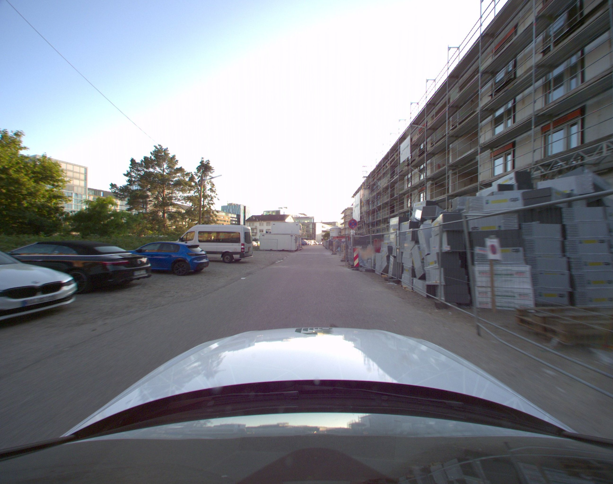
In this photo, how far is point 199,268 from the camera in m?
10.8

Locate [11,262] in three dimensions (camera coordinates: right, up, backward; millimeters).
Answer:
(-6904, -508, -5286)

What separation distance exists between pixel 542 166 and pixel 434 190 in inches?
418

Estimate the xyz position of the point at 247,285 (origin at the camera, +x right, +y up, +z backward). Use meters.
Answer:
(-2.31, -1.62, -8.41)

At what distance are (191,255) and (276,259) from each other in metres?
11.6

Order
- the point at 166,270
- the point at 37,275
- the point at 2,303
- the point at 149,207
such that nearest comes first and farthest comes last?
the point at 2,303
the point at 37,275
the point at 166,270
the point at 149,207

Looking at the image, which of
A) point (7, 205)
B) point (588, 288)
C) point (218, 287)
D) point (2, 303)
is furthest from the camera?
point (7, 205)

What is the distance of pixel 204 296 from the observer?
267 inches

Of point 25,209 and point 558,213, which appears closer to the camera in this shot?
point 558,213

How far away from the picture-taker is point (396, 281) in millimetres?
8687

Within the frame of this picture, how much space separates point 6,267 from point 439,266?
959cm

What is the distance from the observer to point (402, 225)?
10390 mm

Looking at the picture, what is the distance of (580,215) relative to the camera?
5.67m

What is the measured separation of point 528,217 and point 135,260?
1112 centimetres

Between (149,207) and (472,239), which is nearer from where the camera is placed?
(472,239)

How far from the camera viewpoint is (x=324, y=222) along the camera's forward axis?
5711 cm

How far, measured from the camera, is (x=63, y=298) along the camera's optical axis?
15.8 ft

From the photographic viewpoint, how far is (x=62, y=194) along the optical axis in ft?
66.9

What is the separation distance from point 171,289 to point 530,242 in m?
10.2

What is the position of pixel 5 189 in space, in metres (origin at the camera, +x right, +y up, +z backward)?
(-20.88, 3.49, -15.71)

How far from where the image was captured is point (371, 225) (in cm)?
4088

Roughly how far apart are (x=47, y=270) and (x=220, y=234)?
422 inches
